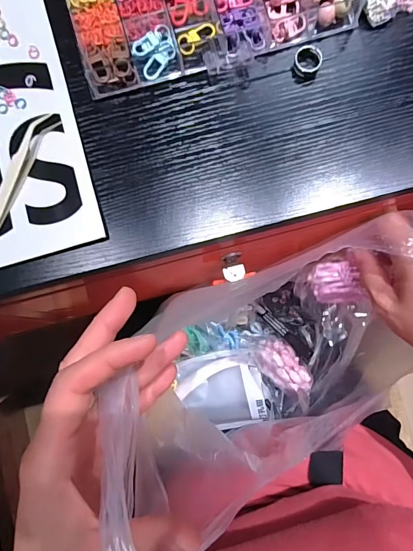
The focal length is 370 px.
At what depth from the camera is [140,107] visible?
29.5cm

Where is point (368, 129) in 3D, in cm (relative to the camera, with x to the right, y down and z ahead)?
(12.4, -10.9, 28.5)

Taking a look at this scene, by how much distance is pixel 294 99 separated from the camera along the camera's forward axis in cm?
29.3

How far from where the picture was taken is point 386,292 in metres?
0.303

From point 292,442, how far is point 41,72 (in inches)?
14.72

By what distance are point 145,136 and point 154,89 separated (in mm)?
37

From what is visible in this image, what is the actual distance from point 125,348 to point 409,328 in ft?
0.743

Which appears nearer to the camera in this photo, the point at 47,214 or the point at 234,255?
the point at 47,214

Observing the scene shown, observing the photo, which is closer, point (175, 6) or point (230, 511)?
point (230, 511)

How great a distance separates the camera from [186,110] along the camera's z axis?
0.958 ft

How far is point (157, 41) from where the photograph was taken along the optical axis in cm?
29.3

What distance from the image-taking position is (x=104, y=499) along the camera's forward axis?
0.164 m

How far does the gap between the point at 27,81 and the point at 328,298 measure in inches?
13.04

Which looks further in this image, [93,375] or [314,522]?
[314,522]

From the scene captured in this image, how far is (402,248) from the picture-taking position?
0.907 feet

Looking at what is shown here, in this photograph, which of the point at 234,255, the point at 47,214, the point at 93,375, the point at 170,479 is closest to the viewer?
the point at 93,375

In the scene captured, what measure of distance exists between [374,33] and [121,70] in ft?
0.639

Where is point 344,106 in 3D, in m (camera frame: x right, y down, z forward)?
(0.105, -0.127, 0.287)

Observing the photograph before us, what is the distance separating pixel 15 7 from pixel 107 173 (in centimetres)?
14.4

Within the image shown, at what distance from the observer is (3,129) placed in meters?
0.293

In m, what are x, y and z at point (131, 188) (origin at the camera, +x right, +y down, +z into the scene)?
(-0.056, -0.064, 0.285)

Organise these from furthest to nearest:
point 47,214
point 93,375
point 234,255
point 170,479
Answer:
point 234,255, point 47,214, point 170,479, point 93,375

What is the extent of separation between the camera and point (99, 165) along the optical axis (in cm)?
28.7
